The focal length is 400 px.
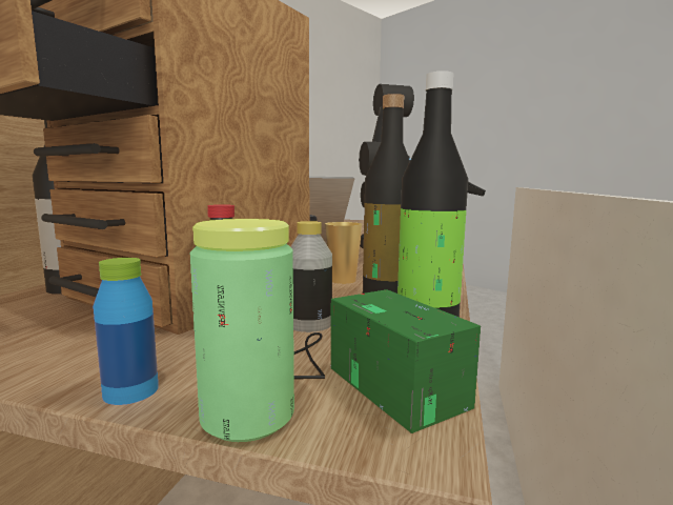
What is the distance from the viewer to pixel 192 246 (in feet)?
1.594

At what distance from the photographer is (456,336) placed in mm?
304

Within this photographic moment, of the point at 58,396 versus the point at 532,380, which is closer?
the point at 58,396

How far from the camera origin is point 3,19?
0.343 metres

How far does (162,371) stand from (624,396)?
2.032ft

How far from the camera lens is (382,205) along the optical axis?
568 millimetres

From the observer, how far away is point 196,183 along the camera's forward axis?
480 mm

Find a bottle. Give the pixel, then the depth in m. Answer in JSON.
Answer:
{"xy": [311, 279], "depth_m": 0.482}

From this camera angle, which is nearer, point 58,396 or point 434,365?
point 434,365

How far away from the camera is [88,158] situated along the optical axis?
20.07 inches

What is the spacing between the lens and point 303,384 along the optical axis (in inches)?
14.45

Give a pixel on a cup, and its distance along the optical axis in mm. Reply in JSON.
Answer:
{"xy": [344, 249], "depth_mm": 708}

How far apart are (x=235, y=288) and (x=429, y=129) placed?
30.5cm

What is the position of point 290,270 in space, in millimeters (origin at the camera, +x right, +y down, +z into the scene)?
(-33, 13, 287)

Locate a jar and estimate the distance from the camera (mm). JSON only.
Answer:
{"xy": [243, 326], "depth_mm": 265}

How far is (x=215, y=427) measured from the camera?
28.1 centimetres

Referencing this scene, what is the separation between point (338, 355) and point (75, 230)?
0.419 meters

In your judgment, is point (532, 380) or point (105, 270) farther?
point (532, 380)

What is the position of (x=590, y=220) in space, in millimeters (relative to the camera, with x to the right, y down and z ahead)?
(481, -61, 767)

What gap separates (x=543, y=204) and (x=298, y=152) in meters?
0.851
